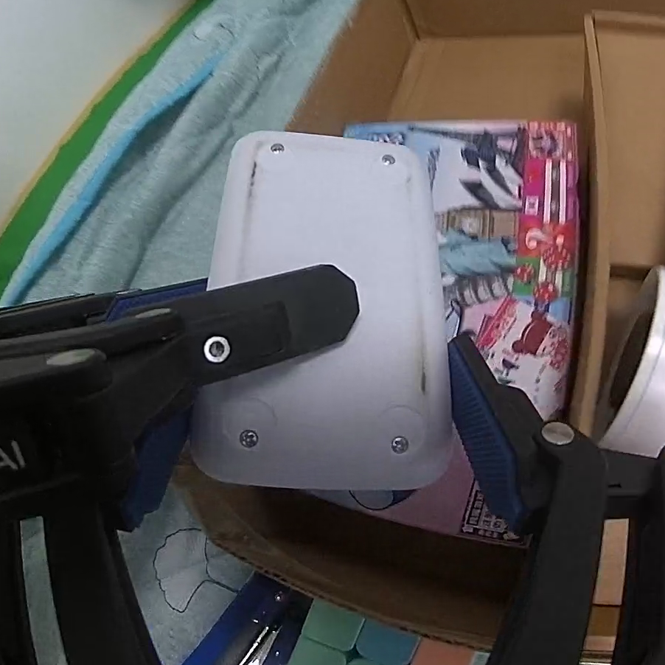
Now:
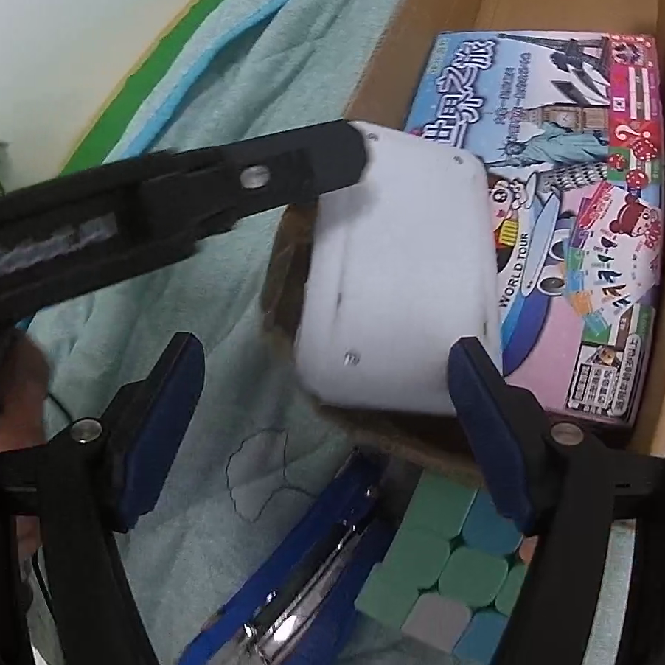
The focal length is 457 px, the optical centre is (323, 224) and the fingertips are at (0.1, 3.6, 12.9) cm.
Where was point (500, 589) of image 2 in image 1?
out of view
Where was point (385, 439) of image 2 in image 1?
[285, 558]
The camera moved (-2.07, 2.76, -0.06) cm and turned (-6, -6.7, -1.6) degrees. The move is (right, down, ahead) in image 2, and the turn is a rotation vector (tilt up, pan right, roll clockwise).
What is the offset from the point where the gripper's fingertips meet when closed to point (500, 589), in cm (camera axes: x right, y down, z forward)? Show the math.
Match in image 1: out of view, so can't triangulate
Estimated depth ~ 8.5 cm
Right of the camera ~ 4.7 cm
Down from the camera ~ 9.7 cm
Offset = (right, down, depth) - fingertips = (4.7, 9.7, 8.5) - (0.1, 3.6, 12.9) = (4.6, 6.1, -4.4) cm
Between the fingers? no
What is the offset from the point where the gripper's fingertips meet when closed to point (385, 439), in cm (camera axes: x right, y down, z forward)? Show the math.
Match in image 1: (285, 558)
Lens distortion: too large to triangulate
Estimated depth ~ 11.4 cm
Right of the camera ~ 1.7 cm
Down from the camera ~ 5.9 cm
Offset = (right, down, depth) - fingertips = (1.7, 5.9, 11.4) - (0.1, 3.6, 12.9) = (1.6, 2.3, -1.5) cm
Between the fingers? maybe
